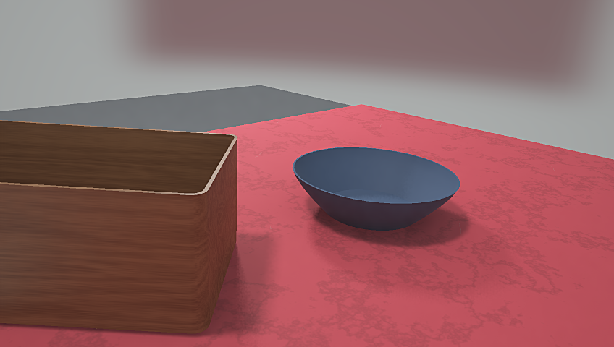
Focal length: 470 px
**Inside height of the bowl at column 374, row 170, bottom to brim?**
about 3.8cm

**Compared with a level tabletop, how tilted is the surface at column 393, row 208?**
about 60°

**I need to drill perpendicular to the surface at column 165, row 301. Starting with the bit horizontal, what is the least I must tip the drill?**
about 0°

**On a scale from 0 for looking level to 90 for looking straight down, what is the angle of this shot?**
about 20°

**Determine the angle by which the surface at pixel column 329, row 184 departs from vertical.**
about 44°

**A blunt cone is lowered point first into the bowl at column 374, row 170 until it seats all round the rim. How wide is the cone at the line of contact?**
about 15.6cm

